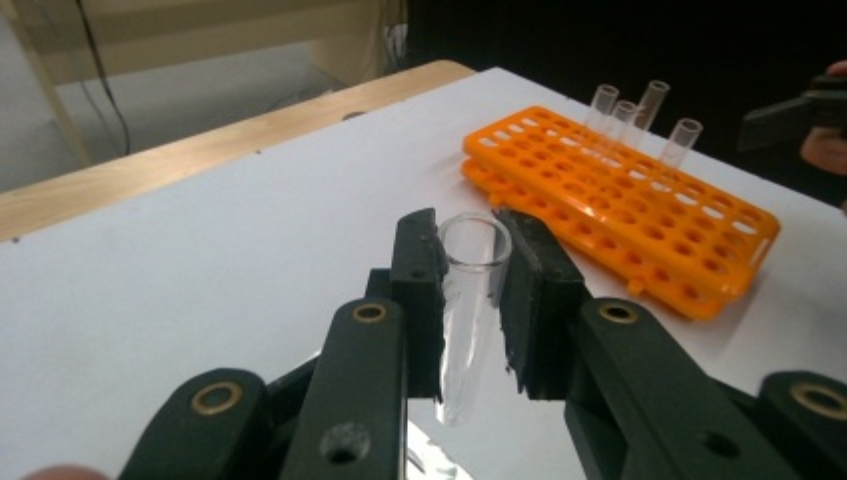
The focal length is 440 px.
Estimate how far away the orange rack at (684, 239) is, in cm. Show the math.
Actual size: about 23.7 cm
Edges: (466, 141), (751, 277)
Size in the image = sqrt((751 - 466)^2 + (277 - 141)^2) = 316 px
Depth = focal length * actual size / size in the image = 440 * 23.7 / 316 = 33.0 cm
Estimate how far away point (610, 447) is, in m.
0.068
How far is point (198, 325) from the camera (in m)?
0.282
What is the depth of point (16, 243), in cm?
31.9
